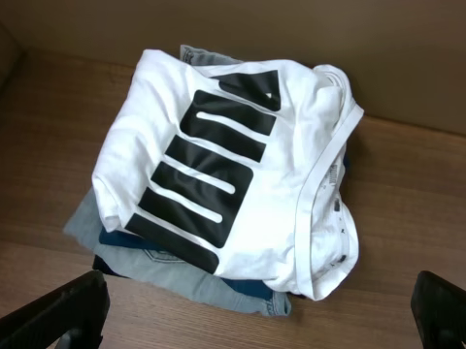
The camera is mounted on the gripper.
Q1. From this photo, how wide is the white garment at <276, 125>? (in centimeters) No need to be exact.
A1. That'd be about 22 centimeters.

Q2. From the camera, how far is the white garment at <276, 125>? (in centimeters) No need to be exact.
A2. Its depth is about 30 centimeters.

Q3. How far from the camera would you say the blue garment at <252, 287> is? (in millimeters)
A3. 306 millimeters, roughly.

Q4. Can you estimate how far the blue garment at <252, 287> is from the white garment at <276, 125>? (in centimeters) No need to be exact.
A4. That's roughly 16 centimeters.

